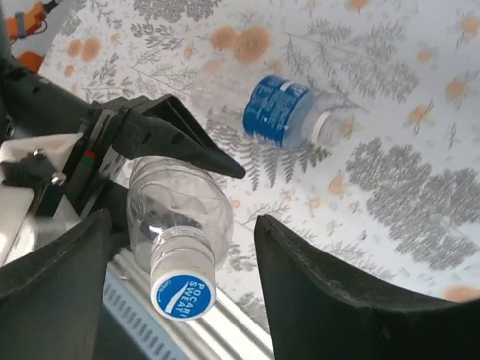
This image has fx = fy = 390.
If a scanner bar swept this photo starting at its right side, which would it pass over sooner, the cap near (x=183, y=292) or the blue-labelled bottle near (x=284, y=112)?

the blue-labelled bottle

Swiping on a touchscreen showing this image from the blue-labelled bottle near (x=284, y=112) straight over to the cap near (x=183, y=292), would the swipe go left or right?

left

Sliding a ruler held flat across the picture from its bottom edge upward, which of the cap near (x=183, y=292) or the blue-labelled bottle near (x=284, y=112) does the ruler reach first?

the cap

